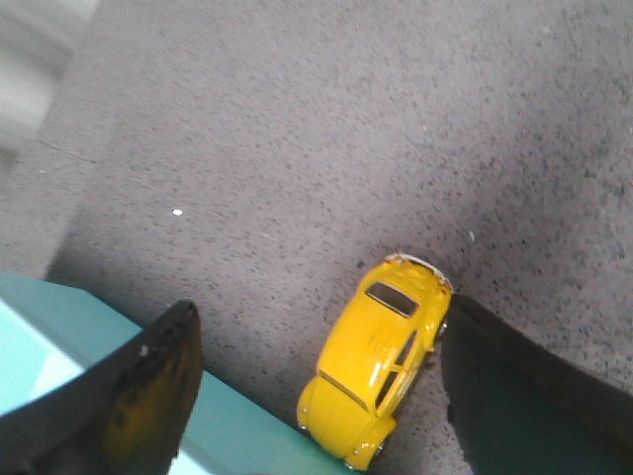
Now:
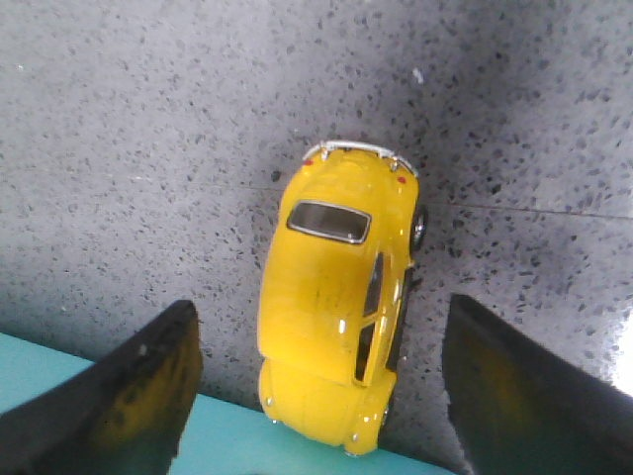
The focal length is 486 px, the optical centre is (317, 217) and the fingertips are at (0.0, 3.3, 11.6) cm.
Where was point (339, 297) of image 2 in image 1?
[384, 344]
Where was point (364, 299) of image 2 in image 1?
[398, 353]
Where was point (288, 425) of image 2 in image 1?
[311, 431]
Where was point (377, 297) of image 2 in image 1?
[405, 356]
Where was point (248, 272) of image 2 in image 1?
[316, 321]
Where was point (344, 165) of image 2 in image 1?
[410, 271]
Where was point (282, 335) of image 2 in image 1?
[338, 358]
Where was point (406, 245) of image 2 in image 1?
[432, 333]
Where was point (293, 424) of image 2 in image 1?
[316, 430]
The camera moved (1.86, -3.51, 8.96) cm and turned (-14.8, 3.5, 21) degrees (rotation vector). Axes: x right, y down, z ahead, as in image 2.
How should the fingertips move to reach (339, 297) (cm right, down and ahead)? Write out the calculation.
Match in image 1: (384, 344)
Lens distortion: small
Without the rotation = (384, 344) rotated by (14.8, -3.5, -21) degrees = (370, 192)
Disparity in y = 192 − 297 = -105 px
Pixels from centre = 192 − 217 = -25 px
Depth = (focal length × move down − pixels from centre × move ahead) ÷ disparity = (486 × (-3.51) − (-25) × 8.96) ÷ (-105) = (-1705.86 − (-224)) ÷ (-105) = -1481.86 ÷ (-105) = 14.1 cm
Right of the camera = (x − centre x) × depth ÷ focal length = (339 − 317) × 14.1 ÷ 486 = 0.6 cm
Down from the camera = (y − centre y) × depth ÷ focal length = (297 − 217) × 14.1 ÷ 486 = 2.3 cm
Offset = (right, down, depth) − fingertips = (0.6, 2.3, 14.1) − (0.0, 3.3, 11.6) = (0.6, -1.0, 2.5) cm
Is that point where the fingertips would close? no
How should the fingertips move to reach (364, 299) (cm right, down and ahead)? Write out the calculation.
Match in image 1: (398, 353)
Lens distortion: small
Without the rotation = (398, 353) rotated by (14.8, -3.5, -21) degrees = (386, 195)
Disparity in y = 195 − 299 = -104 px
Pixels from centre = 195 − 217 = -22 px
Depth = (focal length × move down − pixels from centre × move ahead) ÷ disparity = (486 × (-3.51) − (-22) × 8.96) ÷ (-104) = (-1705.86 − (-197.12)) ÷ (-104) = -1508.74 ÷ (-104) = 14.5 cm
Right of the camera = (x − centre x) × depth ÷ focal length = (364 − 317) × 14.5 ÷ 486 = 1.4 cm
Down from the camera = (y − centre y) × depth ÷ focal length = (299 − 217) × 14.5 ÷ 486 = 2.4 cm
Offset = (right, down, depth) − fingertips = (1.4, 2.4, 14.5) − (0.0, 3.3, 11.6) = (1.4, -0.9, 2.9) cm
Is that point where the fingertips would close? no
